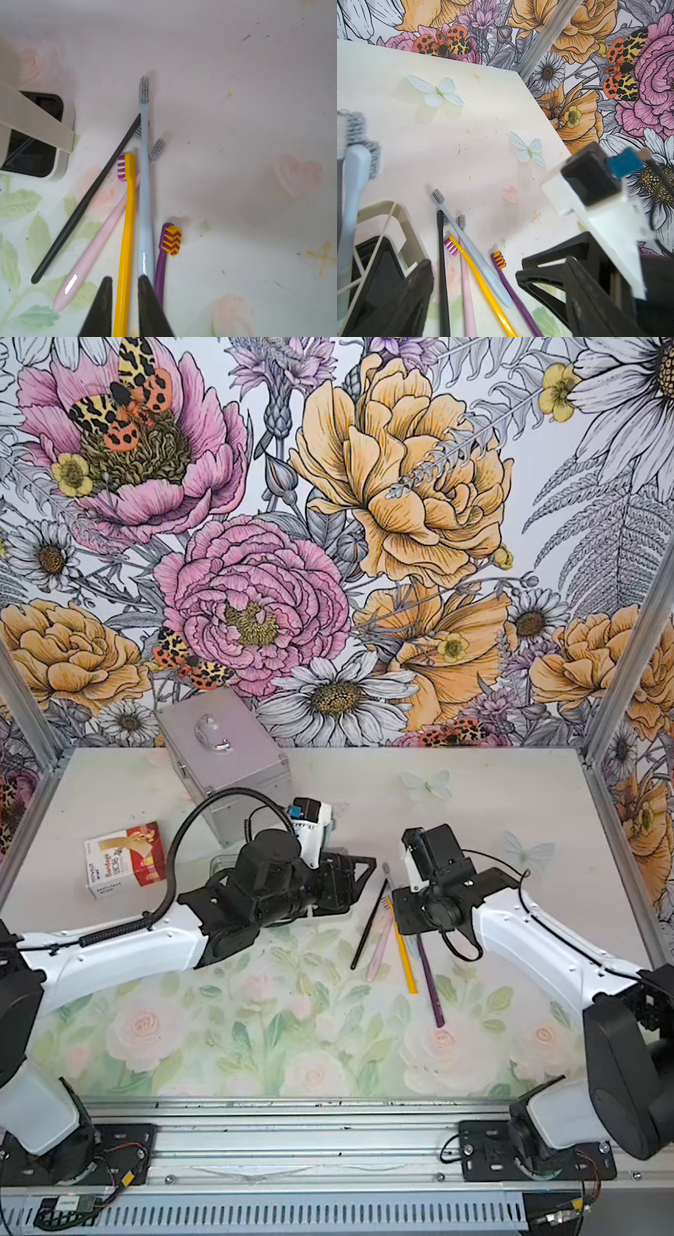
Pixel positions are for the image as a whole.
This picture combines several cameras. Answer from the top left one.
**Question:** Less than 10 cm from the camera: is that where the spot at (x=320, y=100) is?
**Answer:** no

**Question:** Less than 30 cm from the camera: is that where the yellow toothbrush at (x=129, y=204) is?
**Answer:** yes

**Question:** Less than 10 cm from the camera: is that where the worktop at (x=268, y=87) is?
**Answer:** no

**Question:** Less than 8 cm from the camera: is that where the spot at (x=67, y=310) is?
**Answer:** no

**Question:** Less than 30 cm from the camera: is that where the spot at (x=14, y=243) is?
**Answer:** yes

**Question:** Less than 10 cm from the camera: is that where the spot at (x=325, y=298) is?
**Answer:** no

